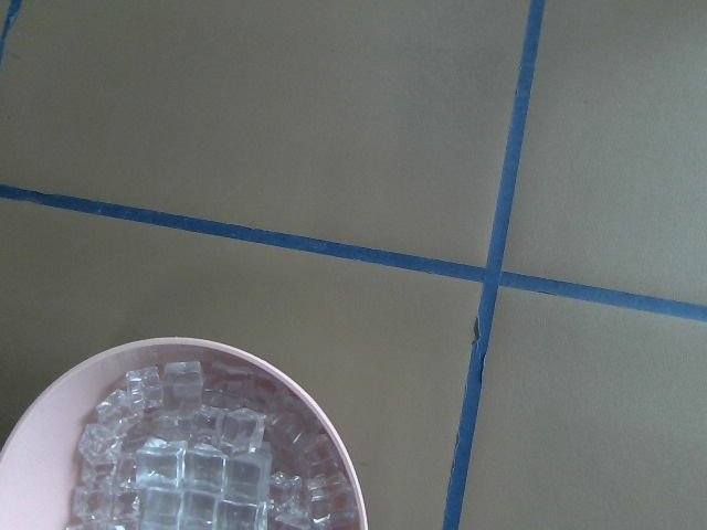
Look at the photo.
Compare the point at x=134, y=421 with the point at x=132, y=204: which one is closer to the camera? Answer in a sentence.
Answer: The point at x=134, y=421 is closer to the camera.
does the camera sit more than 0.2 meters from the point at x=434, y=305
Answer yes or no.
Answer: yes
In this picture, how far from the camera is the point at x=643, y=221? Tell me briefly.
Answer: 0.35 meters.
What's the range from the camera to the point at x=92, y=235? Tell me briefly.
Answer: 0.38 meters or so.
Where along the depth axis is the point at x=296, y=359, counting from the camera? Answer in a sentence.
Answer: The point at x=296, y=359 sits about 0.36 meters away.
Give the depth of the point at x=134, y=297 relative to the camera. Tell me briefly.
Answer: Maybe 0.37 meters.
